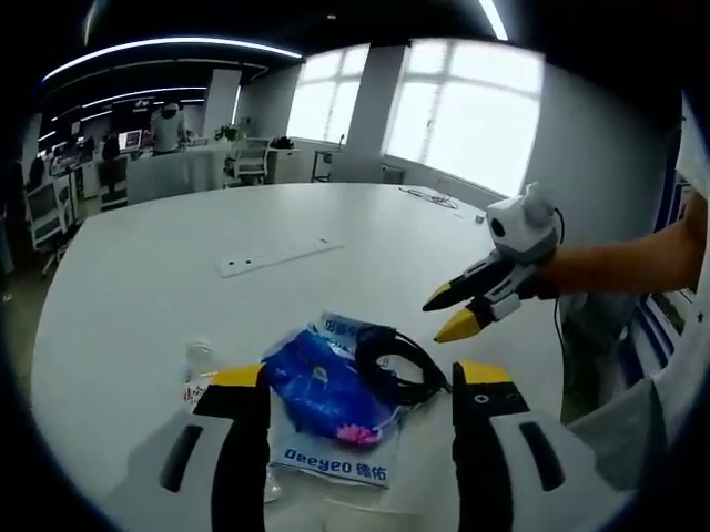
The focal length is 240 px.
<question>Report the depth value at the blue plastic packet near (x=333, y=405).
A) 187 mm
B) 277 mm</question>
<answer>A) 187 mm</answer>
<question>camera distance: the spot at pixel (x=513, y=202) less than the bottle near (x=200, y=371)?
A) Yes
B) No</question>
<answer>B) No</answer>
<question>I'm trying to tell which is farther from the camera, the spot at pixel (x=504, y=304) or the spot at pixel (x=244, y=372).
A) the spot at pixel (x=244, y=372)
B) the spot at pixel (x=504, y=304)</question>
<answer>B) the spot at pixel (x=504, y=304)</answer>
